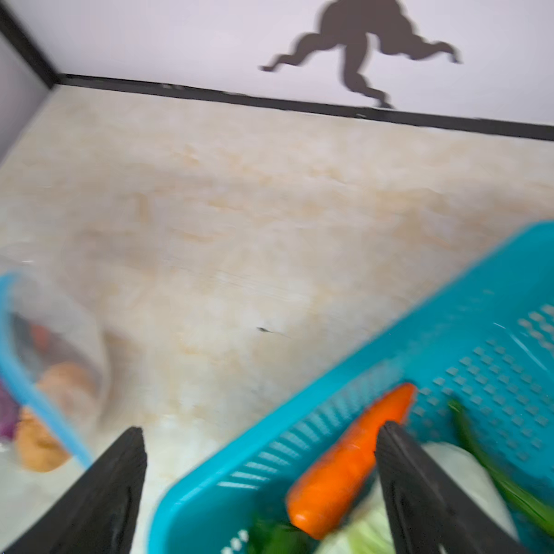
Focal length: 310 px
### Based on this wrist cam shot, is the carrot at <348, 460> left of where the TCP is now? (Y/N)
N

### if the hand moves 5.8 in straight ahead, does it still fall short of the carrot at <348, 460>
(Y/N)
N

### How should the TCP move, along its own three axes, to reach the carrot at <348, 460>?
right: 2.9 in / down: 6.2 in / forward: 3.7 in

